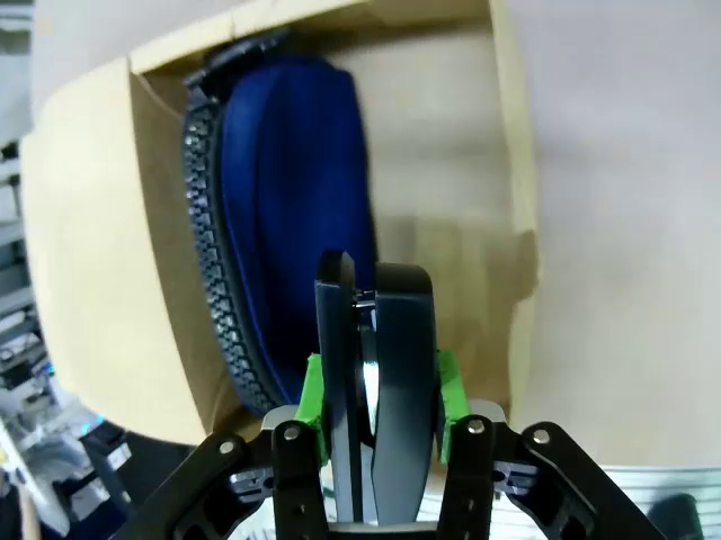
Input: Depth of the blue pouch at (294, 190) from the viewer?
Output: About 19.5 centimetres
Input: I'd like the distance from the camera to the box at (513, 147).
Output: About 20.2 centimetres
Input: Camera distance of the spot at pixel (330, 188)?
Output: About 21.0 centimetres
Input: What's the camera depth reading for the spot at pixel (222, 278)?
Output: About 18.1 centimetres
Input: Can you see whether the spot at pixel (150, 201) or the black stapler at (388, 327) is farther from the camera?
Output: The spot at pixel (150, 201)
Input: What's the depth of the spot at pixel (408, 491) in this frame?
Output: About 15.2 centimetres
